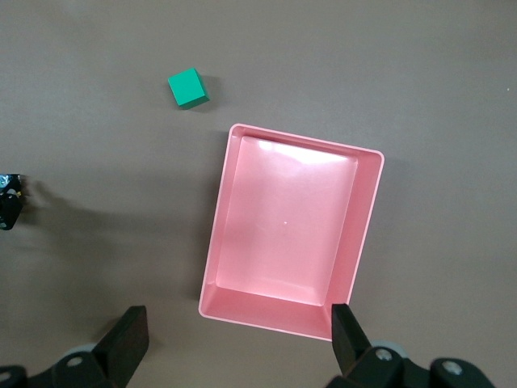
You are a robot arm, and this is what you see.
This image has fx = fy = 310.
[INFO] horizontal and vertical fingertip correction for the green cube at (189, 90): 103mm left; 190mm up.
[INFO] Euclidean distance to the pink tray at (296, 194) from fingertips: 433mm.
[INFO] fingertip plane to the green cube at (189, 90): 379mm.
